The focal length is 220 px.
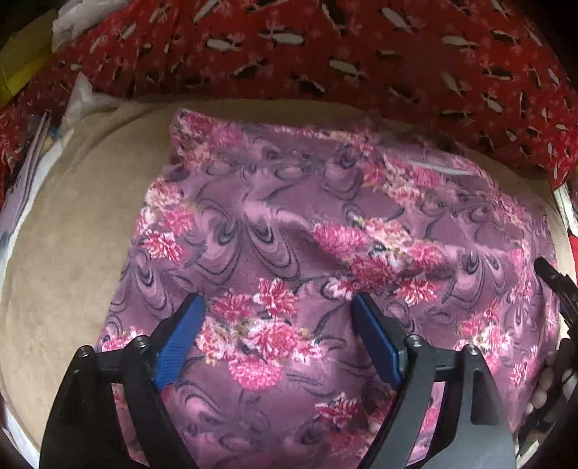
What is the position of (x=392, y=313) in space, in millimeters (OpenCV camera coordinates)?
(56, 40, 104)

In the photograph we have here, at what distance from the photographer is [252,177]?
13.9 cm

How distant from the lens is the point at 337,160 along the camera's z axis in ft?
0.471

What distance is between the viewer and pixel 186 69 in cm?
21.6

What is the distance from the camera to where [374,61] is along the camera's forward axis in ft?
0.611

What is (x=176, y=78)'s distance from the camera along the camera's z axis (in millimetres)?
228

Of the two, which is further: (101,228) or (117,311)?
(101,228)

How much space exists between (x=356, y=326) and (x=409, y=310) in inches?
1.28

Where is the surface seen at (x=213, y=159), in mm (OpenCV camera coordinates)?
(-51, -55, 144)

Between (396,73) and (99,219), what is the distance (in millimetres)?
360

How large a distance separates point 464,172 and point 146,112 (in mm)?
377

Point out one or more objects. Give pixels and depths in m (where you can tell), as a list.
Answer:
- purple fleece garment [289, 217]: 0.122 m
- beige bed cover [72, 235]
- red patterned pillow [325, 54]: 0.193 m

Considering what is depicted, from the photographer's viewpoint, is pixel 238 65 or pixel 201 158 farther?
pixel 238 65

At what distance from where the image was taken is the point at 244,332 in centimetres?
10.2

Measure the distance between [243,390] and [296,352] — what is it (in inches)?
1.31

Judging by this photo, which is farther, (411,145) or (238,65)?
(238,65)

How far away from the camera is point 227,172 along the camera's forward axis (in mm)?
141

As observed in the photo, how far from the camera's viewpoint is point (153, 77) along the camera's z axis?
0.718 feet
